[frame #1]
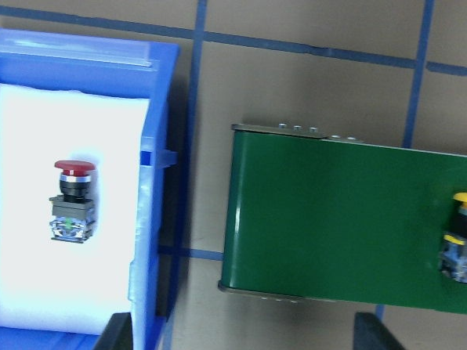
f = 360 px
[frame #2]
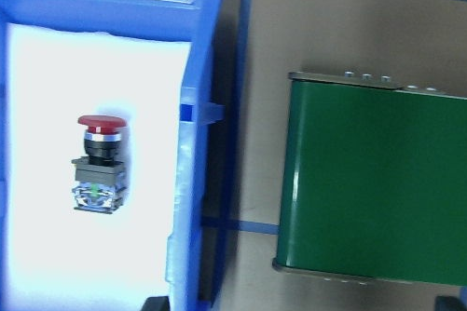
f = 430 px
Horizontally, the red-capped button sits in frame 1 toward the left.
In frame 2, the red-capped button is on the left.
